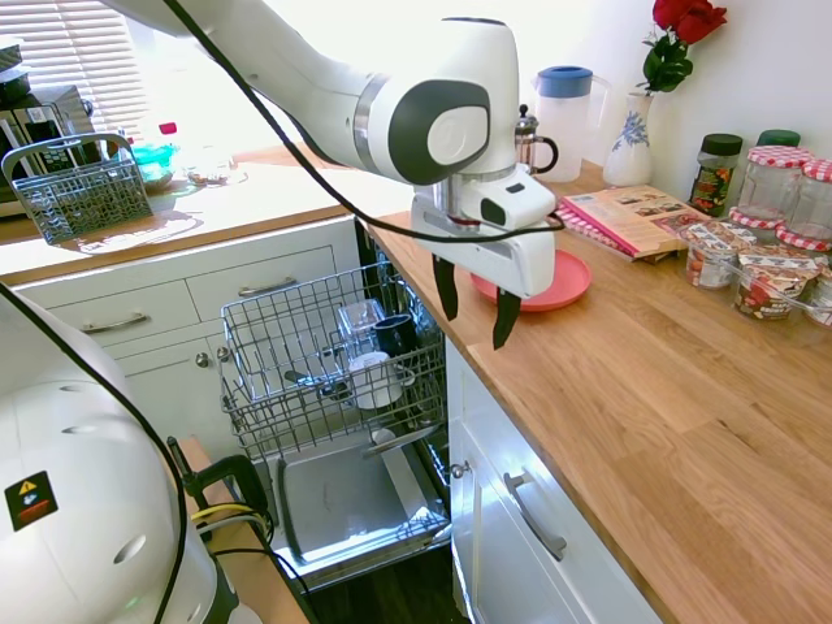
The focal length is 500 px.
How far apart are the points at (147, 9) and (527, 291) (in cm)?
38.5
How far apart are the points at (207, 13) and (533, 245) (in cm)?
33.0
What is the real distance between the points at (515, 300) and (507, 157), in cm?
16.0
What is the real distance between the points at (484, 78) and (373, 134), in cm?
11.3
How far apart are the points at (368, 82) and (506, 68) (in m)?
0.12
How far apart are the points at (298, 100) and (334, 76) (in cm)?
4.2
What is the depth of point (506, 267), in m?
0.53
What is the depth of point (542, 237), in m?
0.50
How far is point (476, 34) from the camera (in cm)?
42.9
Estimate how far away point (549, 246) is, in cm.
50.6
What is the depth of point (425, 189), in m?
0.61
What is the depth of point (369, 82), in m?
0.43
